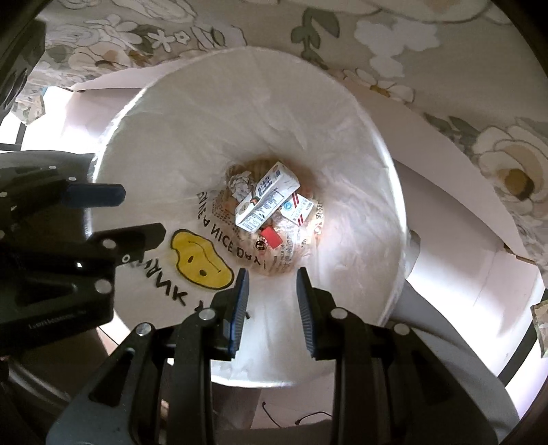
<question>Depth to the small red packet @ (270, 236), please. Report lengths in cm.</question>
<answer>Around 38.3cm</answer>
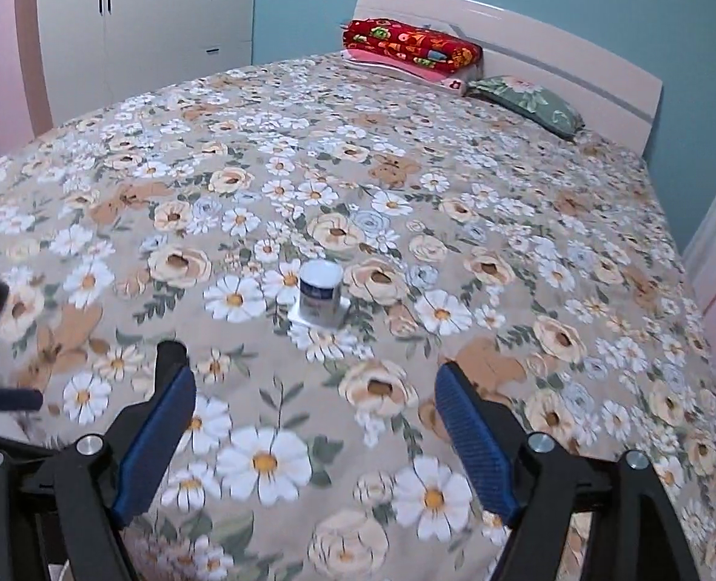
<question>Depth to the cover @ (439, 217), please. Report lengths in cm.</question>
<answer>Around 64.9cm</answer>
